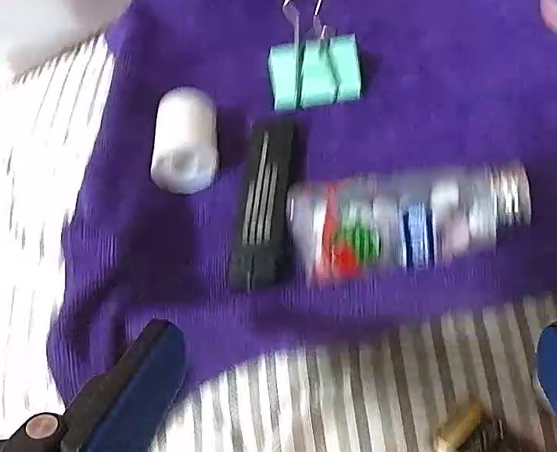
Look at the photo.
Question: Estimate the camera's range to the surface at column 345, row 316. Report lengths in centimeters. Leave out the unit.
Answer: 14.6

Question: Does the surface at column 77, row 450 fall at a range of less than 3 cm from the camera?
Answer: No.

Question: Of the surface at column 113, row 388 and the surface at column 431, row 107, which has the smaller depth?
Answer: surface at column 113, row 388

